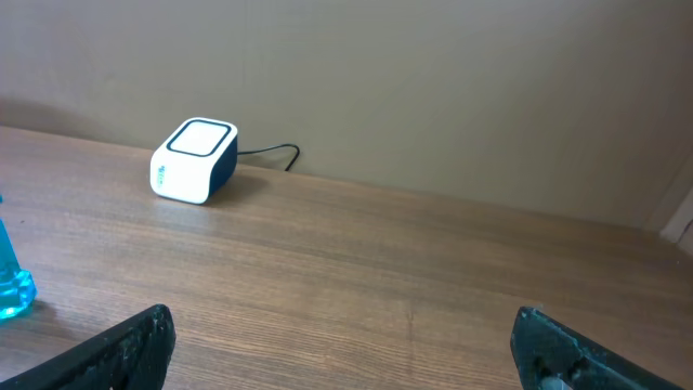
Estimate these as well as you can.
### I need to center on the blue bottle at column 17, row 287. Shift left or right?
Left.

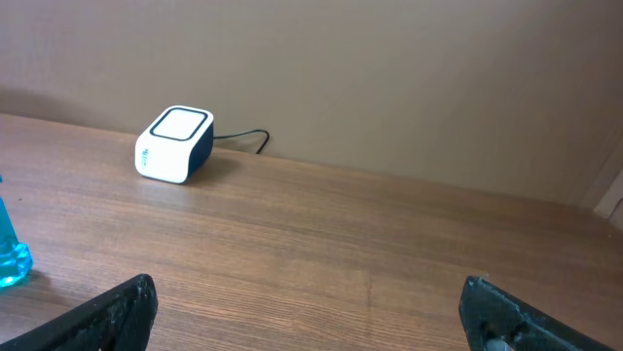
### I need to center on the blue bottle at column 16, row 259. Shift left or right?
Left.

